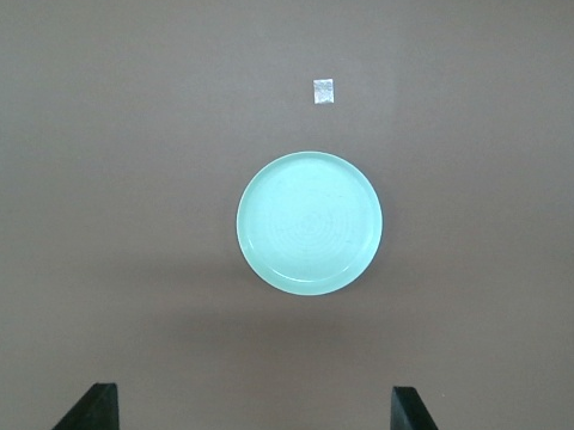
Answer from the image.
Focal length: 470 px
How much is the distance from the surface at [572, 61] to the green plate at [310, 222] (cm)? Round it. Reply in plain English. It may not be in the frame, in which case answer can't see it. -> The segment joining the surface at [572, 61] and the green plate at [310, 222] has a length of 39 cm.
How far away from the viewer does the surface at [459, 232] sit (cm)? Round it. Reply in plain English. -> From the viewpoint of this photo, the surface at [459, 232] is 61 cm away.
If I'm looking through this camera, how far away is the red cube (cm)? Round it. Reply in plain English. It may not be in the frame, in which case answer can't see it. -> can't see it
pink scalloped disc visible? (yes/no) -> no
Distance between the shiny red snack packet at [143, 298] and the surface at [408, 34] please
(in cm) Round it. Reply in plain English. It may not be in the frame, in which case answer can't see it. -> can't see it
